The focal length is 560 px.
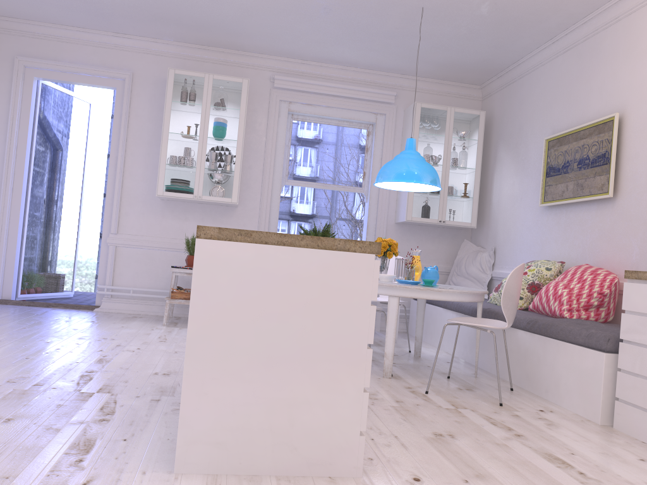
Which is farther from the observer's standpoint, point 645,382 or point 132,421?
point 645,382

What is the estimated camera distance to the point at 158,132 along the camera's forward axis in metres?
6.03

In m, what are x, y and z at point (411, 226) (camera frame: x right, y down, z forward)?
(1.01, -0.19, 6.48)

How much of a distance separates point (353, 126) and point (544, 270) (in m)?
2.92

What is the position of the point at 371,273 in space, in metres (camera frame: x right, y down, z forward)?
(0.17, 0.11, 2.01)

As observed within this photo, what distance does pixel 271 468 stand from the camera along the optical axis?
1944 mm

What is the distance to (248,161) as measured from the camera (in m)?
6.18

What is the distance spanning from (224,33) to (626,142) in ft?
12.5

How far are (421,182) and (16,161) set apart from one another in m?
4.23

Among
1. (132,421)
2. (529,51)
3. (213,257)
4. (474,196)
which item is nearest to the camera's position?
(213,257)

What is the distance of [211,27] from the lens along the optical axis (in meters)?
5.53

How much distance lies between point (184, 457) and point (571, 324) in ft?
8.43

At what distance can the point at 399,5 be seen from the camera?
4701 millimetres

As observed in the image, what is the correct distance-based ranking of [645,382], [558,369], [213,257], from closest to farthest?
[213,257] < [645,382] < [558,369]

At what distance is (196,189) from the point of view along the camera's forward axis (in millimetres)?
5697

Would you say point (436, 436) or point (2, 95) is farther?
point (2, 95)

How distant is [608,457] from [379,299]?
2760mm

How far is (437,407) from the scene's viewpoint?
3099 millimetres

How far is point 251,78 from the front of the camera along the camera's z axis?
20.3 ft

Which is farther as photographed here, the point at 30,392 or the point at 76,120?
the point at 76,120

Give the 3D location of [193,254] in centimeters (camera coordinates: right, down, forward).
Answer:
(-130, 12, 559)

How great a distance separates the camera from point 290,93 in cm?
626

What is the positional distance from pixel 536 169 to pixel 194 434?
4.41 metres
